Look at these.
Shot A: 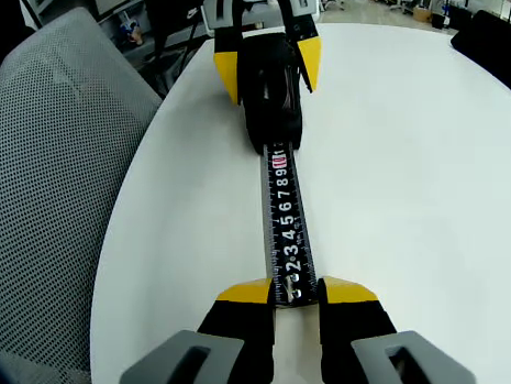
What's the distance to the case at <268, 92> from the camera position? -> Roughly 15.6 centimetres.
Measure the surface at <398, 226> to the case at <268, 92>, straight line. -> Roughly 13.0 centimetres.
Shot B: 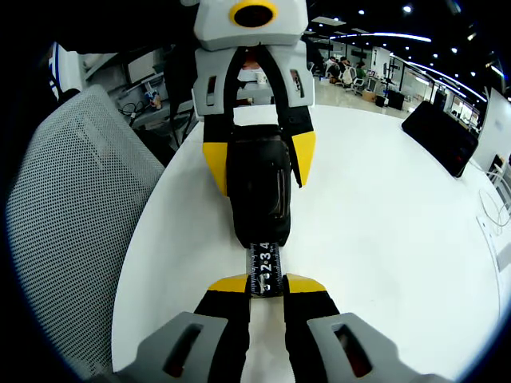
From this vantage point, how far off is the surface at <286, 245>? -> Roughly 14.4 centimetres.
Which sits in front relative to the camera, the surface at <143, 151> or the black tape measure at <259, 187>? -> The black tape measure at <259, 187>.
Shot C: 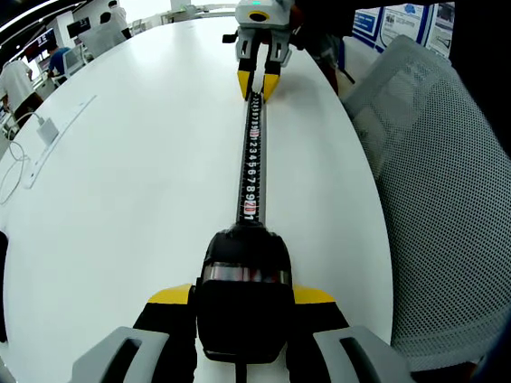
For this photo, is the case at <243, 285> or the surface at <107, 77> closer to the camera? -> The case at <243, 285>.
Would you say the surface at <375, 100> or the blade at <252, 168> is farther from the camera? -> The surface at <375, 100>.
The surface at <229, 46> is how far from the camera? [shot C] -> Roughly 47.6 centimetres.
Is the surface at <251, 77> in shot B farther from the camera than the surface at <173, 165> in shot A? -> Yes.
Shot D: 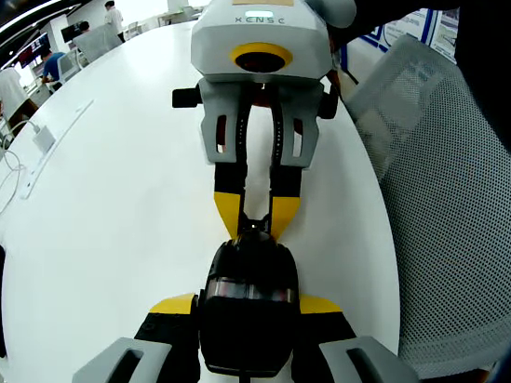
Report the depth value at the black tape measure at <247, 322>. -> Roughly 6.4 centimetres.
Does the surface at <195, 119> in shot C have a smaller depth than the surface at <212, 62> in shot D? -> No.
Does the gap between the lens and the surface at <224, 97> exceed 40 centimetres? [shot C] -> No.
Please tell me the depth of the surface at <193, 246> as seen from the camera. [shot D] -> Roughly 16.6 centimetres.
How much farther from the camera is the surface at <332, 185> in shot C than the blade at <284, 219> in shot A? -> 6.3 centimetres.
